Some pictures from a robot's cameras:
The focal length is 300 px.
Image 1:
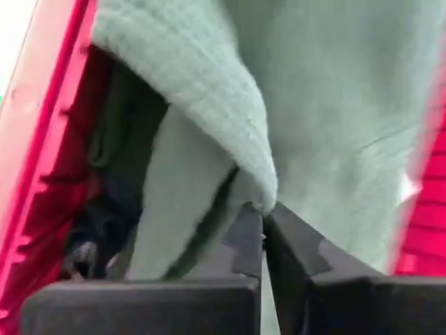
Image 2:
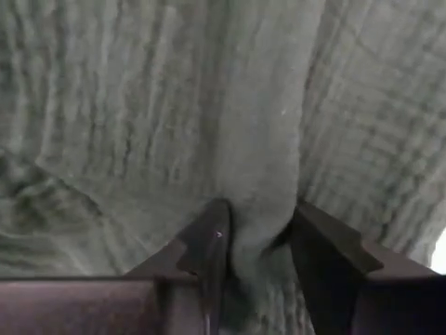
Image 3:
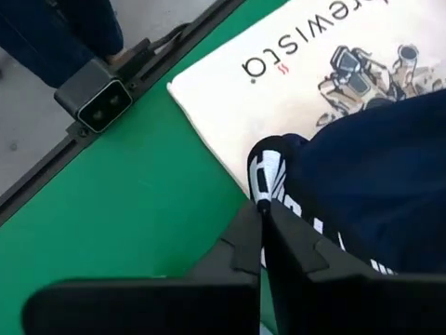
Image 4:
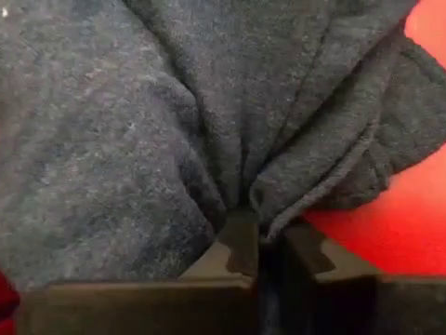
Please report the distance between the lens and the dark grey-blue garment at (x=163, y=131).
9.2 centimeters
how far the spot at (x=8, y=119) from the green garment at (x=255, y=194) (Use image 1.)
11.0 centimeters
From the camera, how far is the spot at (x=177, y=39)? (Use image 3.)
28.9 centimeters
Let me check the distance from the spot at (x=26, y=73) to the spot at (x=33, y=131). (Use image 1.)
2.6 centimeters
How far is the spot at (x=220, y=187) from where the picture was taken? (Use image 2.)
10.9 centimeters
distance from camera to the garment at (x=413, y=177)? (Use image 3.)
25.5 centimeters
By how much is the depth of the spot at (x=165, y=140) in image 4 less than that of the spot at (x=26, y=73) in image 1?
3.9 centimeters
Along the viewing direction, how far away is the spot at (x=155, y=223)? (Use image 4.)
8.7 centimeters
